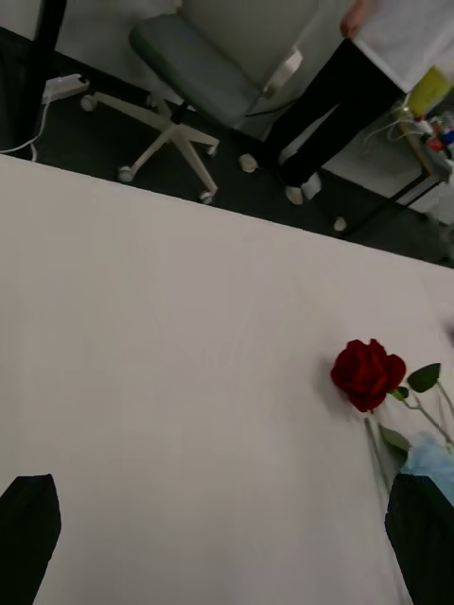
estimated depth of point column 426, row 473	47.3 cm
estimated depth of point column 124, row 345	36.7 cm
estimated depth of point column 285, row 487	39.4 cm
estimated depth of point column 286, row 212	217.9 cm
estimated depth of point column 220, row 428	38.4 cm
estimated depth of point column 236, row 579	32.1 cm
